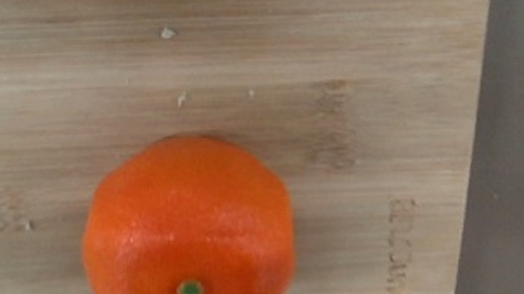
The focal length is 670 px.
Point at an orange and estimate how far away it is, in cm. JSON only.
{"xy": [187, 246], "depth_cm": 20.6}
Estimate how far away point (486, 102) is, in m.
0.266
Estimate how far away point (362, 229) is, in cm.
26.9
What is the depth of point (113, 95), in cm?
24.3
